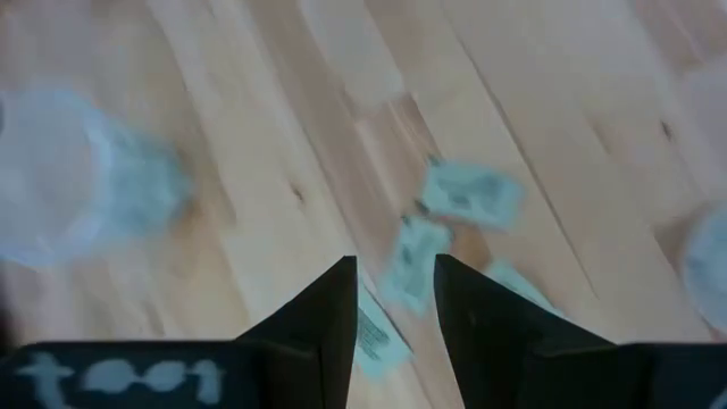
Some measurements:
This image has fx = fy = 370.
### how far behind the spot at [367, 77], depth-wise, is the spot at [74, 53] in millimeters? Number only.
68

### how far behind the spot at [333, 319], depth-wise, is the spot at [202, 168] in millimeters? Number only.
219

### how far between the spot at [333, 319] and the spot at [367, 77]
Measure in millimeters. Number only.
221

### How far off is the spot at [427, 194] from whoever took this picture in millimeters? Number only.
241

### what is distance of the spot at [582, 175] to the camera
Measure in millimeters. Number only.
221

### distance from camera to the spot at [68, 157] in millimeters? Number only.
226

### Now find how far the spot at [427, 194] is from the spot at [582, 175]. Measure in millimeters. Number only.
93

